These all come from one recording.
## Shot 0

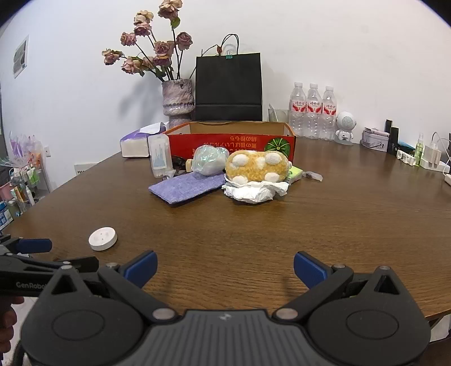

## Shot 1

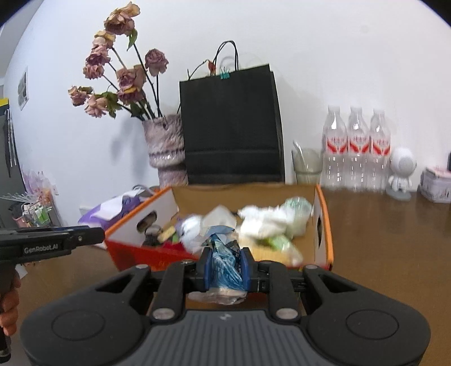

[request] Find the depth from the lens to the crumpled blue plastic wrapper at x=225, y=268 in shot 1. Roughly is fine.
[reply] 12 centimeters
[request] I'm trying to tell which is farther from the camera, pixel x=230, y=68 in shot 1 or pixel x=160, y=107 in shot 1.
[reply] pixel x=160, y=107 in shot 1
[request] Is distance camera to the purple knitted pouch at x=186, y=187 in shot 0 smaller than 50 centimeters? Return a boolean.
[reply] true
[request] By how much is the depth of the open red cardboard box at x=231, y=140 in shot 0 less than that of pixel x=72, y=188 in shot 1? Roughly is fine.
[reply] 65 centimeters
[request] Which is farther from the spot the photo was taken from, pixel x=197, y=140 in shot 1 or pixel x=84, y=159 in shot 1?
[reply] pixel x=84, y=159 in shot 1
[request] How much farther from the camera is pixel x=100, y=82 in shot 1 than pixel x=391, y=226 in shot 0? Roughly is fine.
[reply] 44 centimeters
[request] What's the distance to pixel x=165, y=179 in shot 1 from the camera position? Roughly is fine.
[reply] 63 centimeters
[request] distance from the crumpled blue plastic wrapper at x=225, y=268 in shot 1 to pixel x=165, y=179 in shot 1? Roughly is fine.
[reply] 55 centimeters
